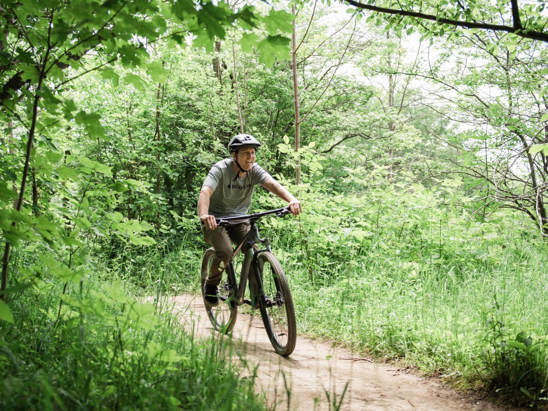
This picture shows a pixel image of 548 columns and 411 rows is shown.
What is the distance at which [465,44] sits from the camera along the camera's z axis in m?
8.59

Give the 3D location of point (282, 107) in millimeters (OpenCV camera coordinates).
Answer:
(215, -2617, 11562)

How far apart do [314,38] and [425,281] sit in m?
5.45

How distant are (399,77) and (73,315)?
2114 cm

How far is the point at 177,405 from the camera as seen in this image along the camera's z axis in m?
2.09

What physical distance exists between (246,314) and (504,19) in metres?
5.13

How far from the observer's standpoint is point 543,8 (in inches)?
161

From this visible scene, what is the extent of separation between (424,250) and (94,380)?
4979 mm

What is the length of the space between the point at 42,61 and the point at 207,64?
9.96m

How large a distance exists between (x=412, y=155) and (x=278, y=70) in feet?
21.2

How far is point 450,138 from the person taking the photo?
31.0 feet

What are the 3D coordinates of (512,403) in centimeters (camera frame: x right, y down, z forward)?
(149, 124, 278)

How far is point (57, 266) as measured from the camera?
2.22 m

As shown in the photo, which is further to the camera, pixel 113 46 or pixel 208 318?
pixel 208 318

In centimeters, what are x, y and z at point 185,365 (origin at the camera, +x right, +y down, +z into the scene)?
(-52, 94, 253)

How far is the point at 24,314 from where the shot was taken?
2.94 meters

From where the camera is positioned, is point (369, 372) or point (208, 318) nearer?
point (369, 372)

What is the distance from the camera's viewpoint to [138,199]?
26.5ft

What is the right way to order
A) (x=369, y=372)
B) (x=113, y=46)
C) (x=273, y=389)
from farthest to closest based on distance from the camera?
(x=369, y=372)
(x=273, y=389)
(x=113, y=46)

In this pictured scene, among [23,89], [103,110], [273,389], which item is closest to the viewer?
[23,89]

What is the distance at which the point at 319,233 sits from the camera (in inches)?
254

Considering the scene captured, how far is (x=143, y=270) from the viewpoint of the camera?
17.6ft

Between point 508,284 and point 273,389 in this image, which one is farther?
point 508,284
